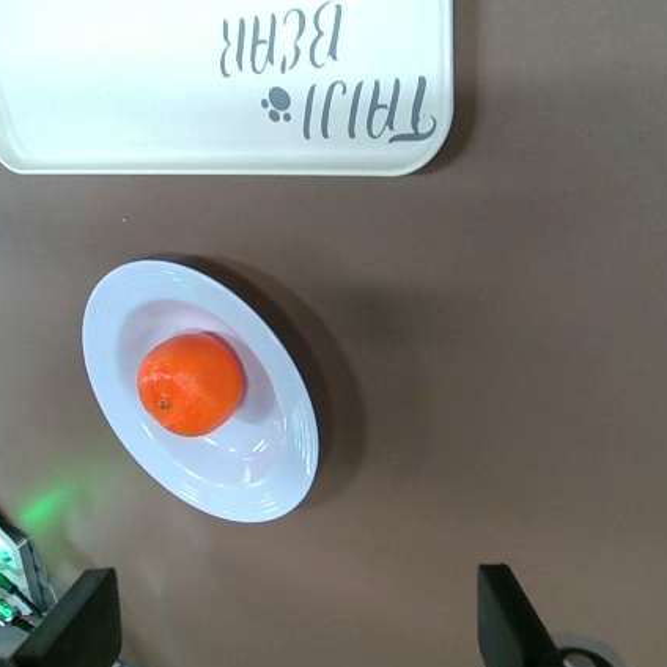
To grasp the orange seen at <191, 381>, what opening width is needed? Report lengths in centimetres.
7.1 cm
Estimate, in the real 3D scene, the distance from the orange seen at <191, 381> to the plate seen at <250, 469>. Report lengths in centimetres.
9.7 cm
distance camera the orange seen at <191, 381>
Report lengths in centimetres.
41.2 cm
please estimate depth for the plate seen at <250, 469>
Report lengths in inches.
18.5 in
